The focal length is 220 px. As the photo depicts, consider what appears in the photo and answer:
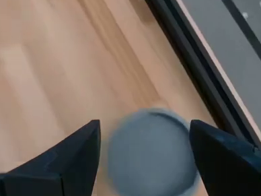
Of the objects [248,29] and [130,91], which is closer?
[130,91]

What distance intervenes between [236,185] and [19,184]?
0.066m

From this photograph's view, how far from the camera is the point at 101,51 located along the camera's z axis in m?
0.212

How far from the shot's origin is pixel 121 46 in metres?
0.219

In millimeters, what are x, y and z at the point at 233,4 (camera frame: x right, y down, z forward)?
(675, -612, 1409)

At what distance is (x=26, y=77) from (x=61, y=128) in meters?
0.055

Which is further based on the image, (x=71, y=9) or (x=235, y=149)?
(x=71, y=9)

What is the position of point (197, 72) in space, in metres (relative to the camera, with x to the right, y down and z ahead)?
(0.068, -0.026, 0.220)

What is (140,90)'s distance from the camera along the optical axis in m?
0.212

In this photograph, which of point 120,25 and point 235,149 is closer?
point 235,149

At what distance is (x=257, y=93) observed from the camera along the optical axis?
1291 mm

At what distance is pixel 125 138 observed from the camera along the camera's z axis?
0.500ft

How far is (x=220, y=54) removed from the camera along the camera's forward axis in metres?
1.290

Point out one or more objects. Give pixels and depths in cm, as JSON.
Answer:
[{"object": "grey-topped round metal can", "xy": [150, 158], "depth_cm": 14.9}]

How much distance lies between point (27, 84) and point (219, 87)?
17.9 centimetres

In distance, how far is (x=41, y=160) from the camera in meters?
0.064

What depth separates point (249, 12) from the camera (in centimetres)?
142.5

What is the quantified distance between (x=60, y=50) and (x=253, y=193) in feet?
0.611
